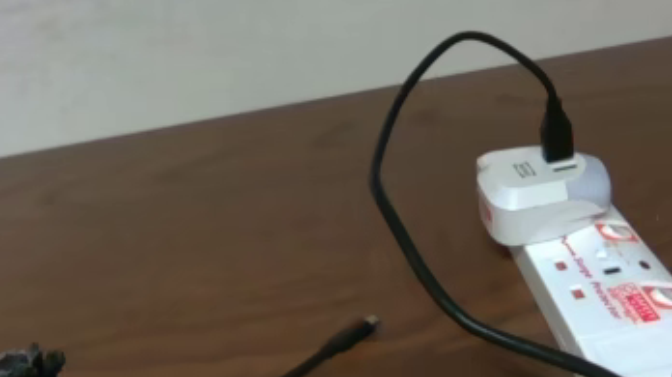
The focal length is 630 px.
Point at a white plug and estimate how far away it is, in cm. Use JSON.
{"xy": [541, 200], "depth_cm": 33.0}
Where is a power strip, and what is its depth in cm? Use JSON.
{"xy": [626, 319], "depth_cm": 28.1}
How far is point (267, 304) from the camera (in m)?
0.37
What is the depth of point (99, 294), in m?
0.41
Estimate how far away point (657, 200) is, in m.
0.40
